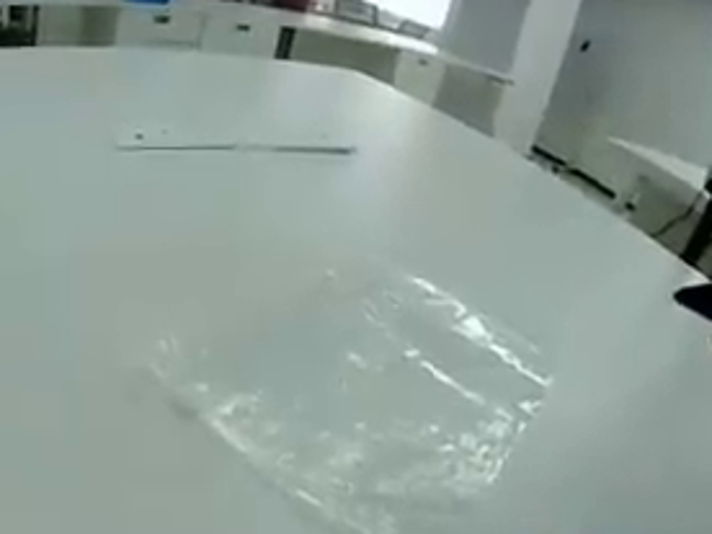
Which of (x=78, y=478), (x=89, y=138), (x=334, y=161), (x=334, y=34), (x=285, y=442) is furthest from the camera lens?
(x=334, y=34)

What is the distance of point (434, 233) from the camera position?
53.6 centimetres

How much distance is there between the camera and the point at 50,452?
0.652ft

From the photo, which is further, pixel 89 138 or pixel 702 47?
pixel 702 47

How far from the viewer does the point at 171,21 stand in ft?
7.29

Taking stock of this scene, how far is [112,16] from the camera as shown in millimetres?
2196

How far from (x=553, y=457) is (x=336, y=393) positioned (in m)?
0.14

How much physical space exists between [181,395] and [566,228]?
591mm

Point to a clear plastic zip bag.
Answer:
[352,398]

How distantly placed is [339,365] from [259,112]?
541 millimetres

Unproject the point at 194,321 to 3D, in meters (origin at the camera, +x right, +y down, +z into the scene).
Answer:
(-0.094, 0.031, 0.310)

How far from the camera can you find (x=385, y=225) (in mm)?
516

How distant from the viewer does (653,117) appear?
4390mm

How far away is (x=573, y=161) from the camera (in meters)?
5.00

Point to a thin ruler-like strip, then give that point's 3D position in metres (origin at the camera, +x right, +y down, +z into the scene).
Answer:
(241, 145), at (-0.128, -0.140, 0.606)

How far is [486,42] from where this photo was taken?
4246 millimetres

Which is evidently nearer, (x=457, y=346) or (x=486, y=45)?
(x=457, y=346)

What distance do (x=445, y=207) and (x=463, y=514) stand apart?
1.372ft

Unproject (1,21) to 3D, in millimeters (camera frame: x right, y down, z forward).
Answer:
(-2698, -2029, 3337)
